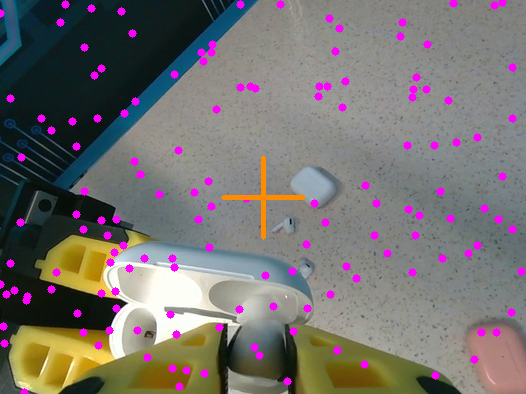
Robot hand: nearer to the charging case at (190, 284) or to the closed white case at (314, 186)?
The charging case.
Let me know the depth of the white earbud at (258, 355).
About 8.2 centimetres.
